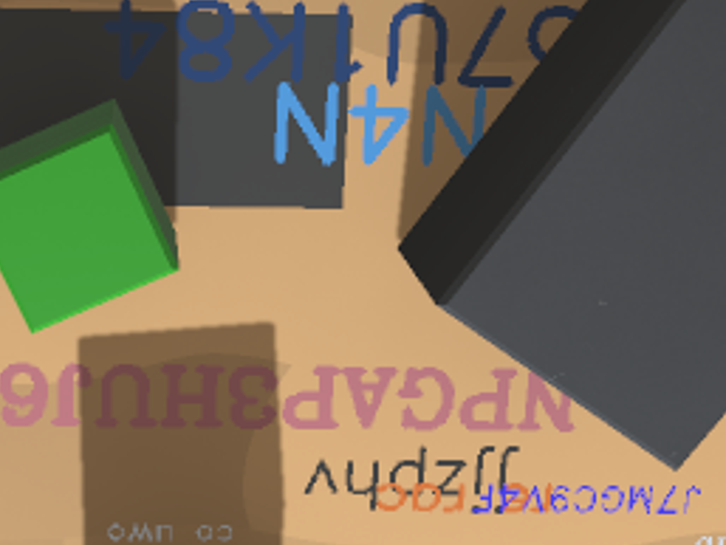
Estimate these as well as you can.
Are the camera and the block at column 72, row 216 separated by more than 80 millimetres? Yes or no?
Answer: yes
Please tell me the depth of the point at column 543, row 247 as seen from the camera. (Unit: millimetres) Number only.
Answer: 189
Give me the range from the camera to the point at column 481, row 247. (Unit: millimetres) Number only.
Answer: 189
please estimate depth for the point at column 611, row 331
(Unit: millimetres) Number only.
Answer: 194
